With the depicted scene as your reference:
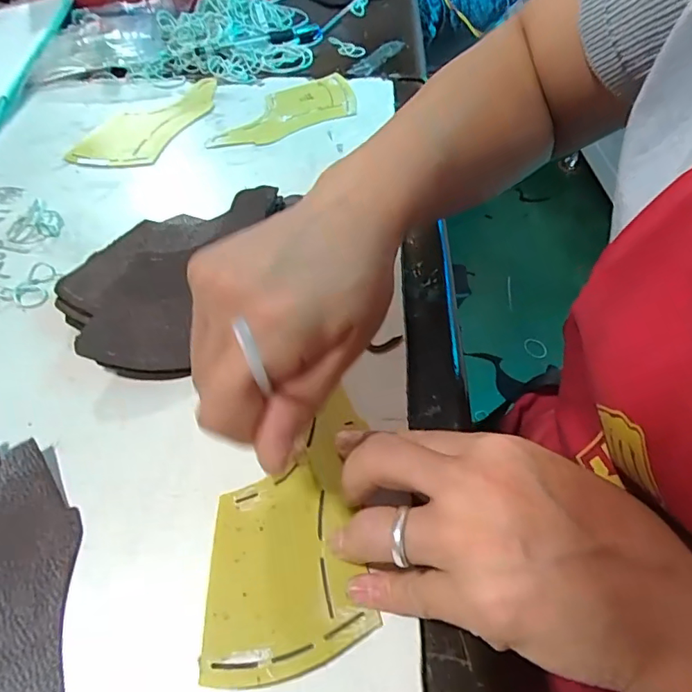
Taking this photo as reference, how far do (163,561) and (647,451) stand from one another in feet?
0.679

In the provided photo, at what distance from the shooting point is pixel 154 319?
0.967 feet

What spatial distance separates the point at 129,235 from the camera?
33.7 cm

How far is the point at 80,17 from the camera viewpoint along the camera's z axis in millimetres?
547

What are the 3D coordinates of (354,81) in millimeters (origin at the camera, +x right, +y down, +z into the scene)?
(8, -256, 485)

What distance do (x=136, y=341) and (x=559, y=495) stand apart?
0.231 metres

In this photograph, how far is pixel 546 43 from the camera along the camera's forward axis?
0.937 feet

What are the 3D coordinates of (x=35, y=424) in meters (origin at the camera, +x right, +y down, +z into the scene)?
(-0.170, 0.043, 0.274)

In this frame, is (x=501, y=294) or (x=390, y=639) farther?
(x=501, y=294)

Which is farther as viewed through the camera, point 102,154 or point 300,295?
point 102,154

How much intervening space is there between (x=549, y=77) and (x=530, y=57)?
0.052ft

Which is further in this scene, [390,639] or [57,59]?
[57,59]

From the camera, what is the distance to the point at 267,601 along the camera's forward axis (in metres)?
0.216

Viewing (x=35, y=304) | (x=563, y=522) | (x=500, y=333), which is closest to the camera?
(x=563, y=522)

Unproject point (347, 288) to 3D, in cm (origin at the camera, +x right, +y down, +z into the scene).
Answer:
(0.1, -2.2, 19.1)

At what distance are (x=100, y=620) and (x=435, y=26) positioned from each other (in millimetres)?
1181

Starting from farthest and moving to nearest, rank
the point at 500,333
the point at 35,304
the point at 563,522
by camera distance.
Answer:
the point at 500,333, the point at 35,304, the point at 563,522

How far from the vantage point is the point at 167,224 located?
1.125 ft

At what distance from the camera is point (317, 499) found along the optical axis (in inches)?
9.59

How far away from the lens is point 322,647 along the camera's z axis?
0.206m

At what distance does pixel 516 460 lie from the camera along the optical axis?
0.193 m

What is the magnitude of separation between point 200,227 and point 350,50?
31.6 centimetres

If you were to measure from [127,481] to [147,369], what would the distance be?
6.3 centimetres
